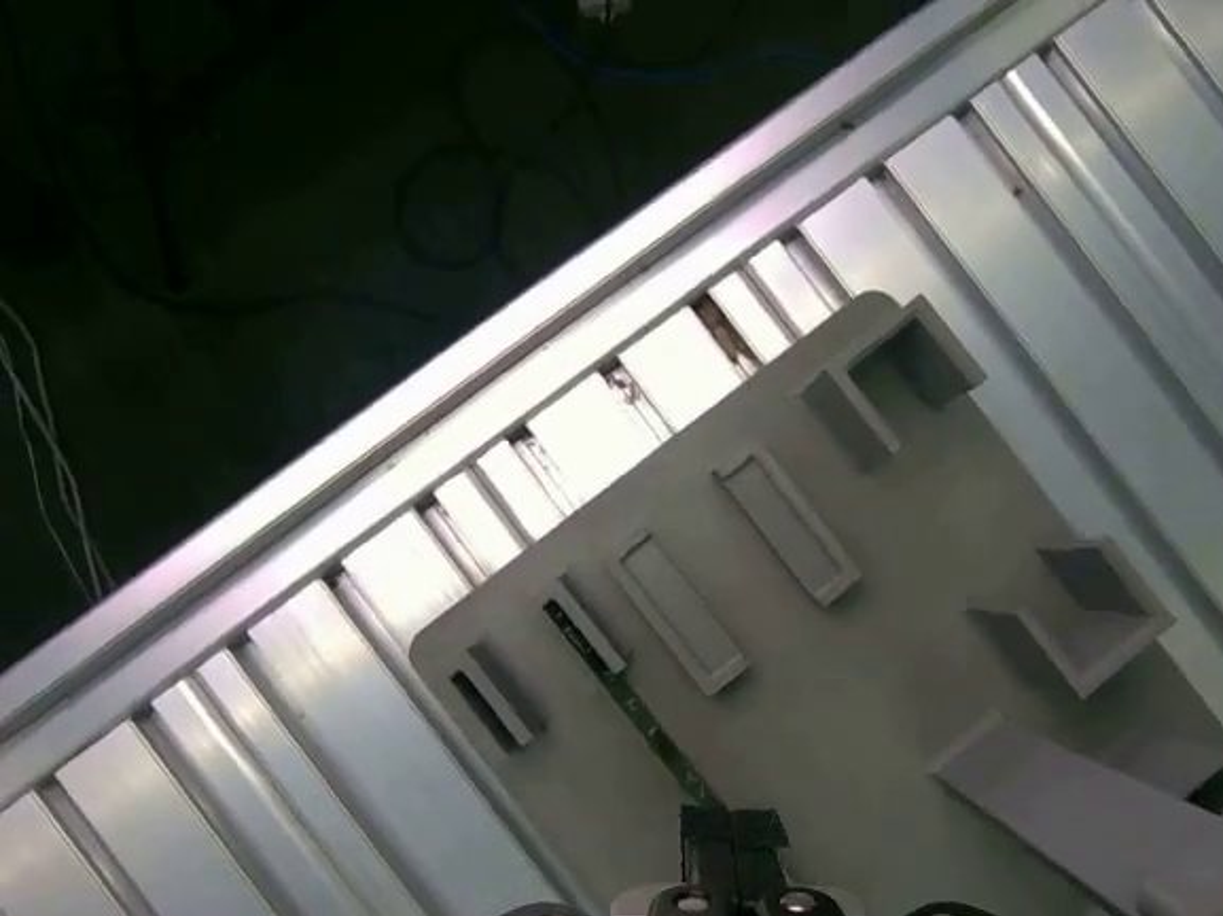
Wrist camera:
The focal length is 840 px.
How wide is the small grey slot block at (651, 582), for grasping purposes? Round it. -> 0.02 m
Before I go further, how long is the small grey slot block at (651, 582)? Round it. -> 0.06 m
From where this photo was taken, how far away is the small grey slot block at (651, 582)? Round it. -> 0.28 m
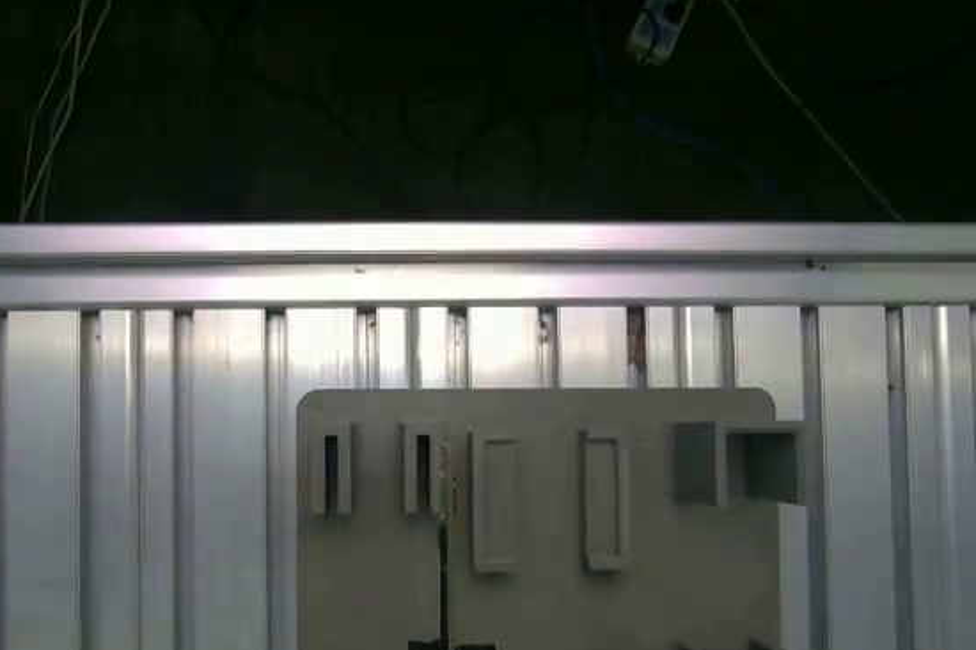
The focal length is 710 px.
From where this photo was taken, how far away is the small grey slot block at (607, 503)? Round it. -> 0.29 m
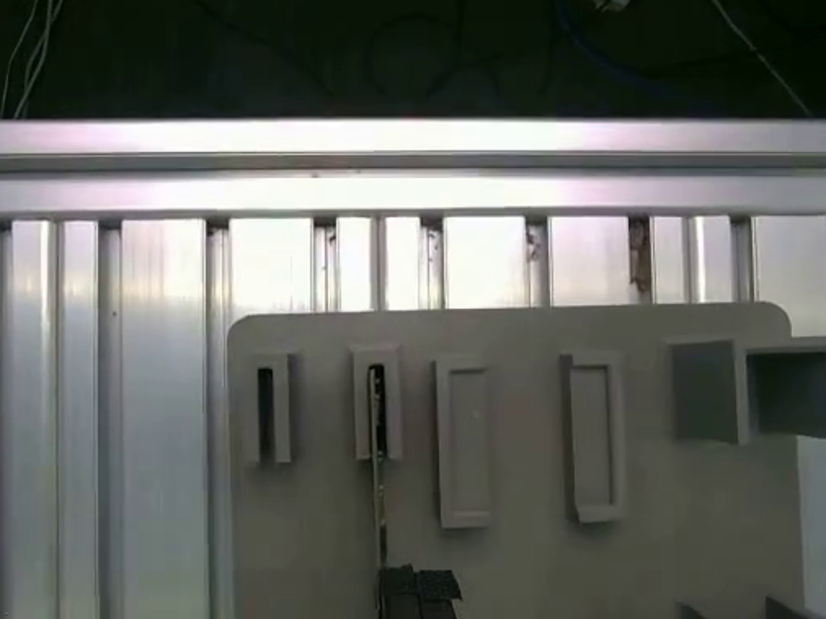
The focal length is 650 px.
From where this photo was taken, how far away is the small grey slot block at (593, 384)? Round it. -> 0.23 m
